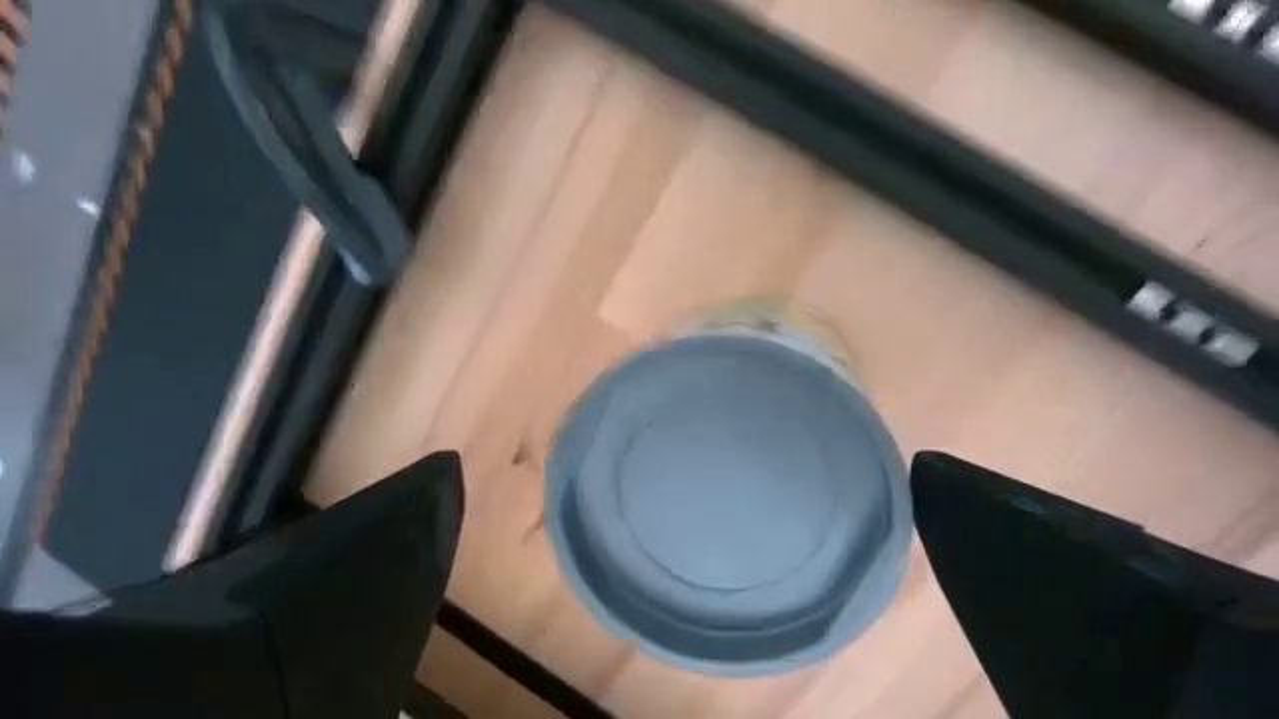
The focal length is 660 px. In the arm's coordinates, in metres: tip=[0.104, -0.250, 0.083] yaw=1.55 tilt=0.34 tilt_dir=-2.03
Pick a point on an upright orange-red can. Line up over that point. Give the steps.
Upright orange-red can: pixel (720, 502)
Going straight down, the gripper lands at: (715, 449)
Offset right in the picture ≈ 0.001 m
Offset up in the picture ≈ -0.011 m
Picture right, in the arm's axes = (cos(yaw), sin(yaw)) = (cos(1.55), sin(1.55)) = (0.021, 1.000)
Picture up, in the arm's axes = (-sin(yaw), cos(yaw)) = (-1.000, 0.021)
Move = offset right · picture right + offset up · picture up = 0.001 · (0.021, 1.000) + (-0.011) · (-1.000, 0.021) = (0.011, 0.001) m
Target = tip + move = (0.104, -0.250) + (0.011, 0.001) = (0.115, -0.249) m
Length of the move = √(0.011² + 0.001²) = 0.011 m
Lined up to begin with (within 0.02 m)? 0.011 < 0.02, so yes
